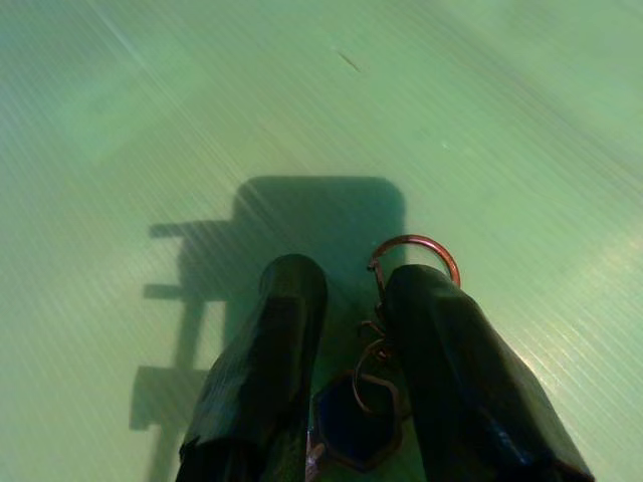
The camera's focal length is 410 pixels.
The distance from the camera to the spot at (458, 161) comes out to 4.6 inches.
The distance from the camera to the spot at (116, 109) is 5.4 inches.
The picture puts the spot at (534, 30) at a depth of 4.9 inches.
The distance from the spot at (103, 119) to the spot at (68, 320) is 2.7 inches.
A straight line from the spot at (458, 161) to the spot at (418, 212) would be 0.8 inches long.
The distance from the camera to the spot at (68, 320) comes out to 4.8 inches.
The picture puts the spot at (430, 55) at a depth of 4.9 inches.
